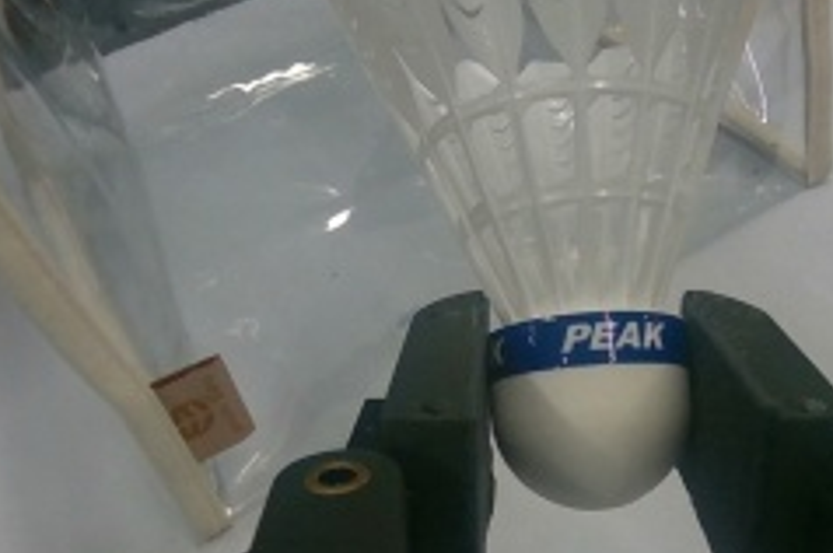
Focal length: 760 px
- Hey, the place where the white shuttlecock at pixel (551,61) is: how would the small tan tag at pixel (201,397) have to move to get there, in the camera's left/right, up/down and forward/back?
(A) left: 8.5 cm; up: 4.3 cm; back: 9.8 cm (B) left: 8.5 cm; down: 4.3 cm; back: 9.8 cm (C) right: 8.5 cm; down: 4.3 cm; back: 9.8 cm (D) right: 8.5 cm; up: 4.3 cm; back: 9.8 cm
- (D)
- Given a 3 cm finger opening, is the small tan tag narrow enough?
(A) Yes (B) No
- (A)
